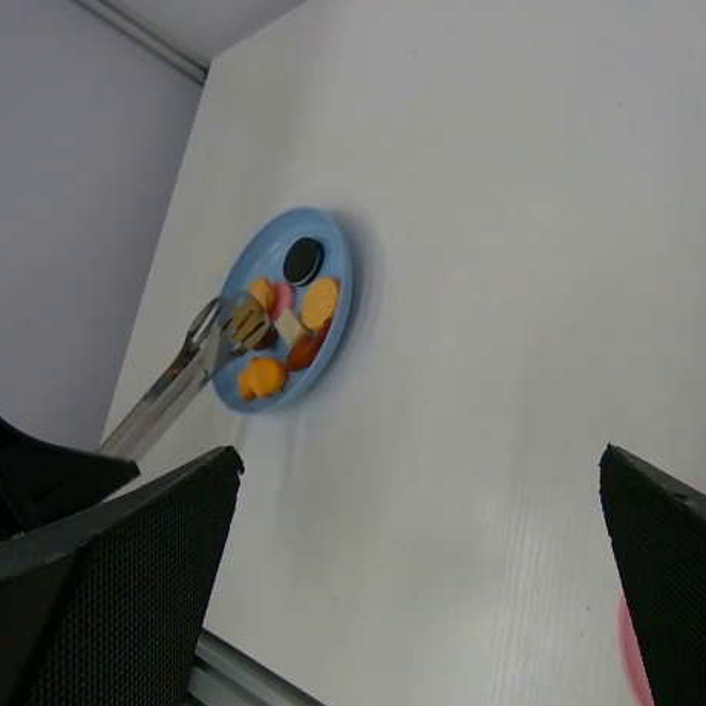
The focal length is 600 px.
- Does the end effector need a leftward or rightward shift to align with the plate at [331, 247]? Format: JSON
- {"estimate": "left"}
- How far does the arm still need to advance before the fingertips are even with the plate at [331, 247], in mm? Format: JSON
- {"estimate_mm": 353}
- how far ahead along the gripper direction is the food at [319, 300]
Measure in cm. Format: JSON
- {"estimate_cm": 30.0}
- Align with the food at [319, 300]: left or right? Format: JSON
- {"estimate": "left"}
